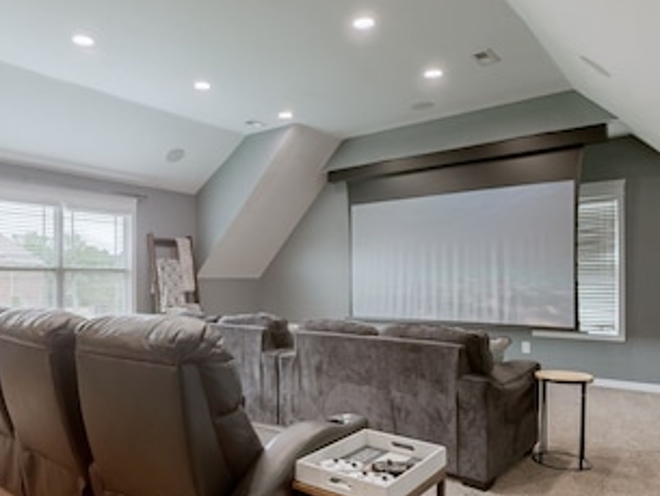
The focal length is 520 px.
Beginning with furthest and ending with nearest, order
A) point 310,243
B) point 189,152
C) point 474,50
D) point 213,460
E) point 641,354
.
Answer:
point 310,243 > point 189,152 > point 641,354 > point 474,50 > point 213,460

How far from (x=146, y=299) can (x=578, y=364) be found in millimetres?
5325

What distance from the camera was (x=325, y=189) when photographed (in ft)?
25.3

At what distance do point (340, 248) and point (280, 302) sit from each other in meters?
1.37

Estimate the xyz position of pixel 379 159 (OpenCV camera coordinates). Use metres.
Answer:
(0.59, -1.12, 6.83)

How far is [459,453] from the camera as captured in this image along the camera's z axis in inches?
119

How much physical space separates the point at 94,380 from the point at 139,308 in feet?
17.7

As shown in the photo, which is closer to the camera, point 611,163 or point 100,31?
point 100,31

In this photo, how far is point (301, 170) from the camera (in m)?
7.11

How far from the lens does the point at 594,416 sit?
4530mm

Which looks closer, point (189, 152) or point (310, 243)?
point (189, 152)

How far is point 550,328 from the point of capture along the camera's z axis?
19.0 feet

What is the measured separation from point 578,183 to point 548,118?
2.39ft

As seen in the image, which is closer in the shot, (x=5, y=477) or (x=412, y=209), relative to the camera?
(x=5, y=477)

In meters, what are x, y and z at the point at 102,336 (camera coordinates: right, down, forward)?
(-0.76, 0.30, 1.65)

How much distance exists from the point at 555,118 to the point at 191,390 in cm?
516

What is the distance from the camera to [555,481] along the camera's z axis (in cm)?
314

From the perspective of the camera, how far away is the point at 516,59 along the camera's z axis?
463cm

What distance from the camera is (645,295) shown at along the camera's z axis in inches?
220

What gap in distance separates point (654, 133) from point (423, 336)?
291 cm

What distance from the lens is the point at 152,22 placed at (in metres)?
3.63

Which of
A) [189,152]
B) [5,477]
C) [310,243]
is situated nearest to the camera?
[5,477]

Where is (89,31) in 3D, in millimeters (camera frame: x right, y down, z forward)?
(-1775, -1574, 3733)
